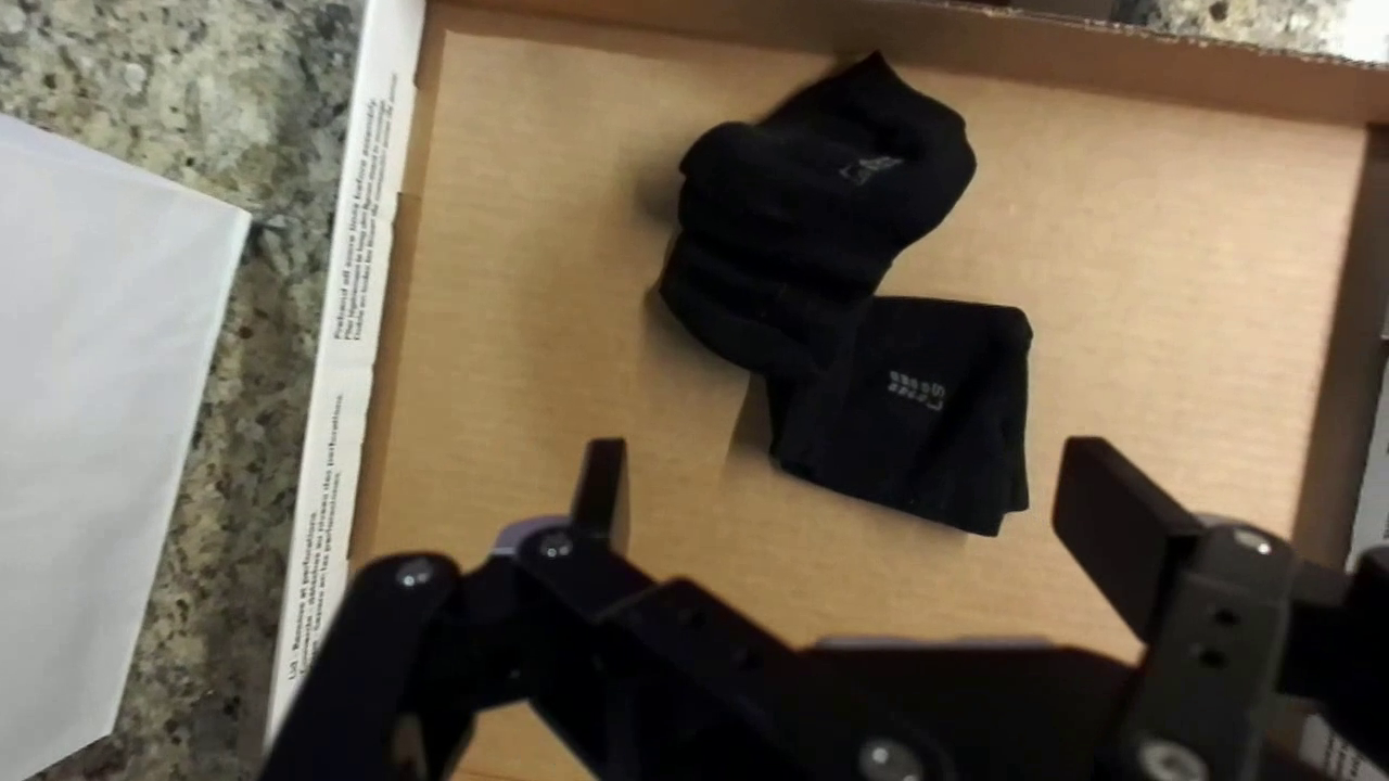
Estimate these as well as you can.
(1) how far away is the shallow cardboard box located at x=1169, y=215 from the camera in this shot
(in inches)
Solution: 12.2 in, roughly.
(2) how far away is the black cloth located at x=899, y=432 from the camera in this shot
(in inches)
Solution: 12.3 in, roughly.
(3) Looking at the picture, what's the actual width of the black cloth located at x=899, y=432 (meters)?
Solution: 0.098 m
